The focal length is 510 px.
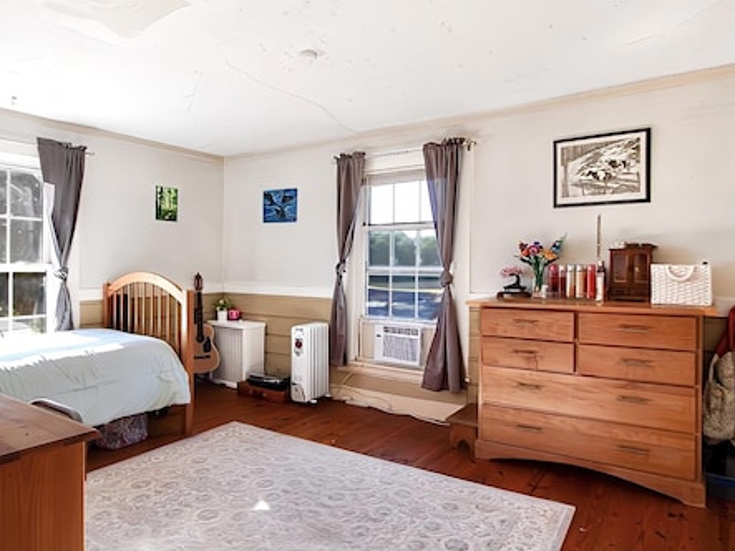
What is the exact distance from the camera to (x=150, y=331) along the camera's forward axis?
12.7ft

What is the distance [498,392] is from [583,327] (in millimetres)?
620

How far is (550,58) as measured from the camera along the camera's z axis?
9.04 feet

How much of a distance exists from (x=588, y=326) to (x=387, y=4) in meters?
1.91

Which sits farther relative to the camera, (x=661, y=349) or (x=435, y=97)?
(x=435, y=97)

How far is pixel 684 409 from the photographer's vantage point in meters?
2.61

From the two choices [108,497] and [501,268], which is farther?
[501,268]

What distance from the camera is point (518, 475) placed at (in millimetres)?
2947

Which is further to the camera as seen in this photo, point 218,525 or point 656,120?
point 656,120

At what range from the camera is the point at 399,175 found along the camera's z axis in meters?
4.19

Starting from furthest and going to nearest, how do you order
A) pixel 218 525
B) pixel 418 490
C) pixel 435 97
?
pixel 435 97 > pixel 418 490 > pixel 218 525

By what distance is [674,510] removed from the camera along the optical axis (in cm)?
258

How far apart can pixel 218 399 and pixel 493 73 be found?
3.33m

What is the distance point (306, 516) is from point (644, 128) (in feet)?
9.60

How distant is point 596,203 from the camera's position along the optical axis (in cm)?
333

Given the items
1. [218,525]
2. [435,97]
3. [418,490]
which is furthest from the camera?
[435,97]

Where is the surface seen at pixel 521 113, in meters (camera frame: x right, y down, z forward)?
(1.06, -1.12, 3.58)

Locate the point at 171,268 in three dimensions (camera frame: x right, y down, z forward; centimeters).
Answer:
(-184, -7, 470)

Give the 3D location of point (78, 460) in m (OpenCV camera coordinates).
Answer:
(-0.71, 0.45, 1.23)

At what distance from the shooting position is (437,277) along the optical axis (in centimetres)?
404

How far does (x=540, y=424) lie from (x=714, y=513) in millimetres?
852

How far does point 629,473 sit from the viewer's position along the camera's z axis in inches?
107

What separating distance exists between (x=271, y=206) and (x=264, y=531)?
10.4ft
